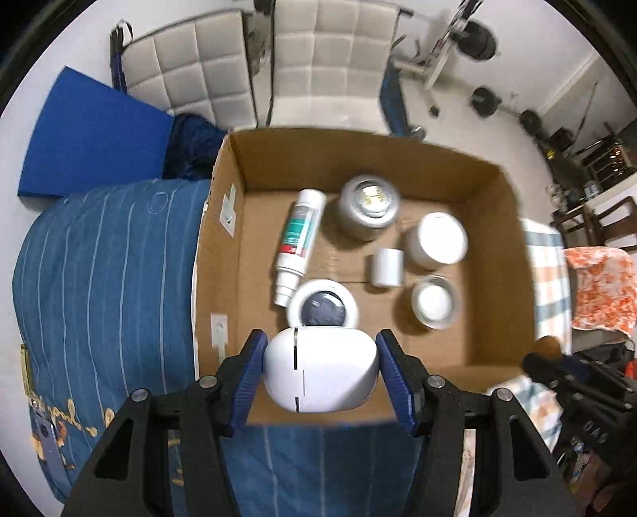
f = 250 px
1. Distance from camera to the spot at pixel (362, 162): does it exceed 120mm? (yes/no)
yes
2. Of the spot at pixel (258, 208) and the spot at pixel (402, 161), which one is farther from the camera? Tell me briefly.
Looks like the spot at pixel (258, 208).
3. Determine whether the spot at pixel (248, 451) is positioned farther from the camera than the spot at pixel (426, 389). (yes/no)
yes
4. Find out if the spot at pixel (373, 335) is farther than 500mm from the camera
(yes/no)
no
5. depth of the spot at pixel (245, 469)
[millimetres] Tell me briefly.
The depth is 222mm.
